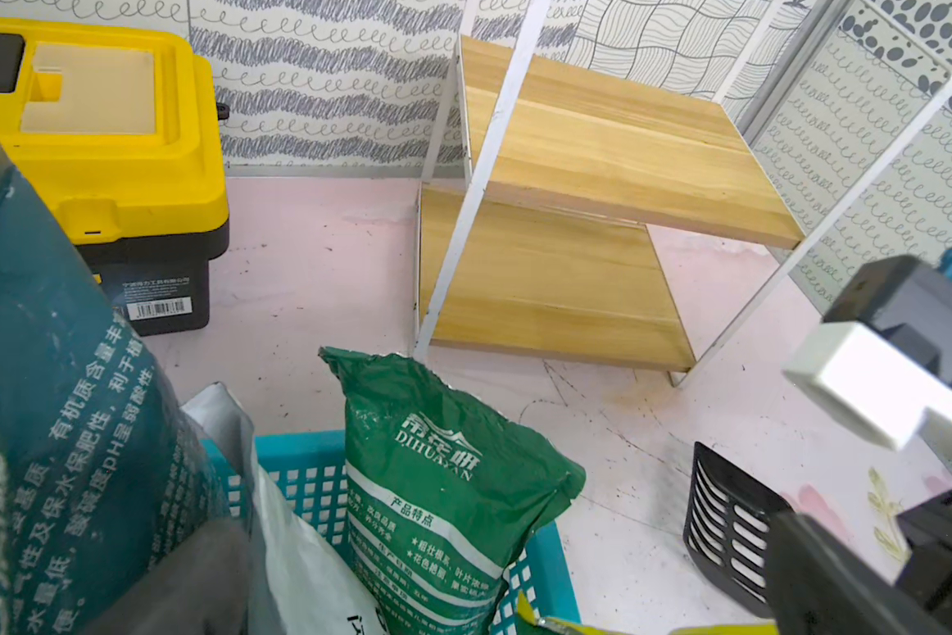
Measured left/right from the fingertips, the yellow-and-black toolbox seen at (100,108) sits 0.262 m left.
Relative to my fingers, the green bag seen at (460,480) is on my left.
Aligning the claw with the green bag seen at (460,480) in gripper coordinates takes 0.023 m left and 0.135 m down.
